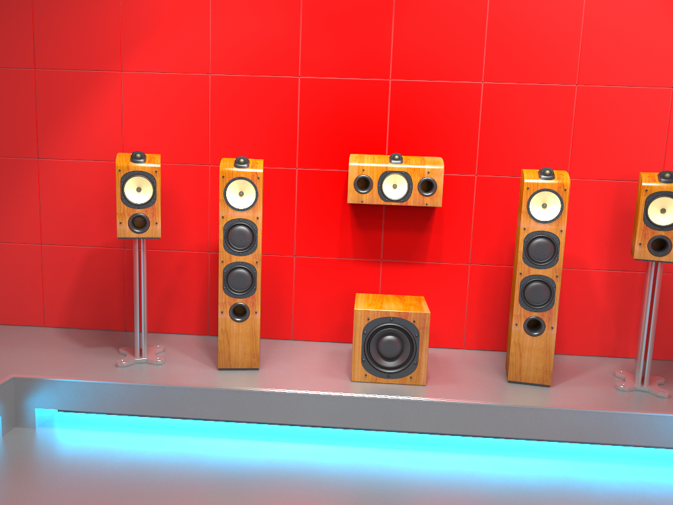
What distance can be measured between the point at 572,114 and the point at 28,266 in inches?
127

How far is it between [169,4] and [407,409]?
2469 mm

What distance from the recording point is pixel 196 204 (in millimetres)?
3343

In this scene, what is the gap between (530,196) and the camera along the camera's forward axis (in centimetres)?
272

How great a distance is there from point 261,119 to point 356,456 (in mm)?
1846

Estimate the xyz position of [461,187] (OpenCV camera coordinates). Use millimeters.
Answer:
(697, -360, 3243)

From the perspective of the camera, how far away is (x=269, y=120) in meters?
3.25

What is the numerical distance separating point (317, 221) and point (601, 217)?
158 centimetres

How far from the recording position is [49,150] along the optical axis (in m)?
3.35

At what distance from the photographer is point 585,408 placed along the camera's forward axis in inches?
102

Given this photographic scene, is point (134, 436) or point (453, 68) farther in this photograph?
point (453, 68)

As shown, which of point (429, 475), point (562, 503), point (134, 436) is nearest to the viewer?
point (562, 503)

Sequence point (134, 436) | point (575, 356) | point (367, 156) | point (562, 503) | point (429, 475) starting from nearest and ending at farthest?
point (562, 503), point (429, 475), point (134, 436), point (367, 156), point (575, 356)

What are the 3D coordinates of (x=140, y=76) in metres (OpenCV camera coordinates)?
(-1.10, -0.98, 3.26)

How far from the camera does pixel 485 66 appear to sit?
3143mm

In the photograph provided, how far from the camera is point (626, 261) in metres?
3.25

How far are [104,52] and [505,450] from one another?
2955 mm

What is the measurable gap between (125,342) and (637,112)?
3.07 m

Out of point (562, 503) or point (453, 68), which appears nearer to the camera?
point (562, 503)

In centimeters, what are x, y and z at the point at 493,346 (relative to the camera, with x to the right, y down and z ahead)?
(91, 54, 336)

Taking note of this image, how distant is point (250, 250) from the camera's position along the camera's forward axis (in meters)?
2.81

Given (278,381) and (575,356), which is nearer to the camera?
(278,381)

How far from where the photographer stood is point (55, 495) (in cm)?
221
